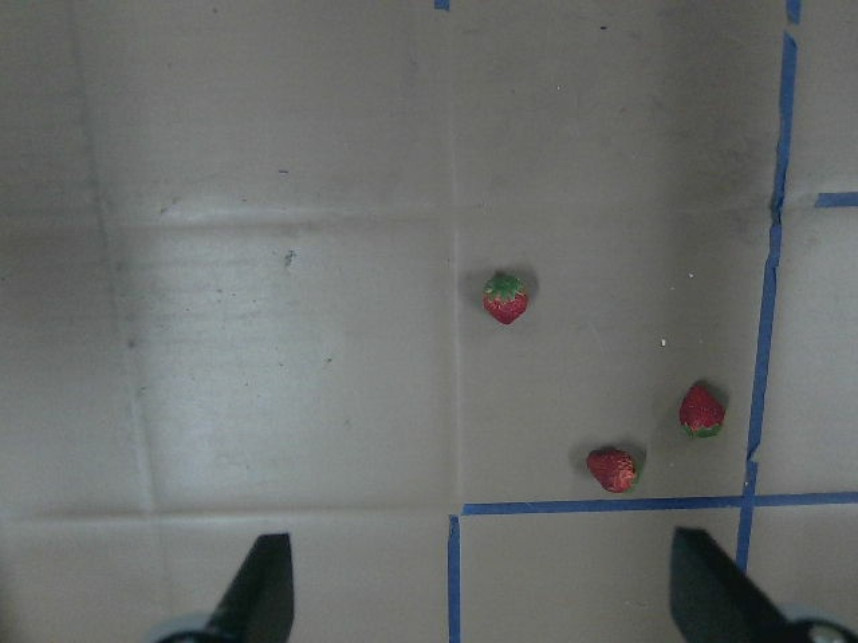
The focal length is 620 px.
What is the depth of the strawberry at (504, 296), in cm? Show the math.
True span ~ 3.2 cm
Edges: (489, 312), (521, 281)
Apparent span = sqrt((521 - 489)**2 + (312 - 281)**2) = 45 px
Depth = focal length * true span / apparent span = 620 * 3.2 / 45 = 44.1 cm
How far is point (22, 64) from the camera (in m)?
0.422
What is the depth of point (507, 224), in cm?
45.0
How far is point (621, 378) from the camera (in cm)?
47.8
